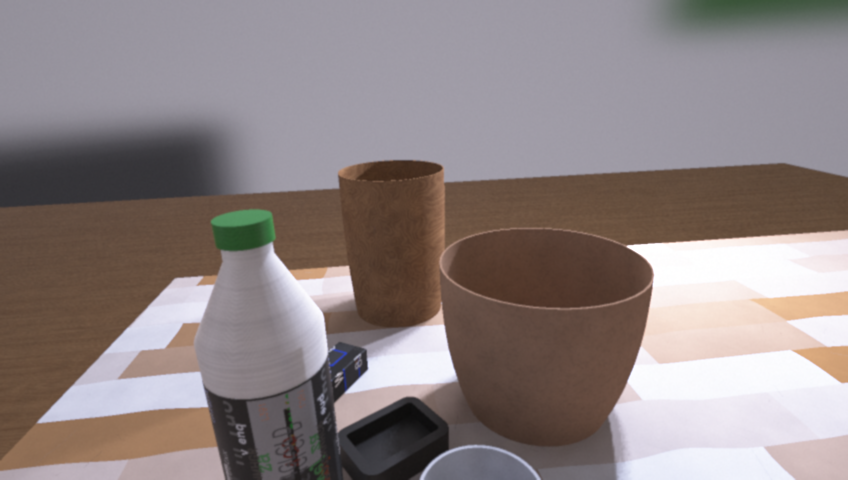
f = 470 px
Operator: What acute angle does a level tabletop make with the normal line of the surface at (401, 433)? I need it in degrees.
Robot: 90 degrees.
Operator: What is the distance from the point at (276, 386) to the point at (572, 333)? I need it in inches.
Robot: 7.4 in.
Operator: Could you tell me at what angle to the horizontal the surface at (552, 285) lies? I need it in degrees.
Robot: 83 degrees.
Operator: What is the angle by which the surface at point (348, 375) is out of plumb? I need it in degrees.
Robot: 0 degrees.
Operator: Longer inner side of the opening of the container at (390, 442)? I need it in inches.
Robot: 2.4 in.
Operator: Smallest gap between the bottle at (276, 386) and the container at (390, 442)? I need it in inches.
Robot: 0.5 in.
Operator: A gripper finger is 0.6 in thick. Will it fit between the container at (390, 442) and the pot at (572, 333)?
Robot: Yes.
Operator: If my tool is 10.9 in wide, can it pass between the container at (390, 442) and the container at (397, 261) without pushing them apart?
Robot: No.
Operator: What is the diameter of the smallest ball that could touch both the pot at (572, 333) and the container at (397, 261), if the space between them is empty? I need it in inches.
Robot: 3.2 in.
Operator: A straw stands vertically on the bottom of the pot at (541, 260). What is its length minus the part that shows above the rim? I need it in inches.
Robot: 5.2 in.
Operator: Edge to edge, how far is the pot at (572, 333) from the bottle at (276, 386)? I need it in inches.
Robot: 4.2 in.
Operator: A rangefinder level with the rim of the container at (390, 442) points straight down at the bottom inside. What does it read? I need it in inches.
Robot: 0.5 in.
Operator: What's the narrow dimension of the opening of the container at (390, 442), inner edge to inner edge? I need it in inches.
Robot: 1.6 in.
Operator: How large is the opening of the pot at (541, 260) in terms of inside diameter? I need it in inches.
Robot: 6.5 in.
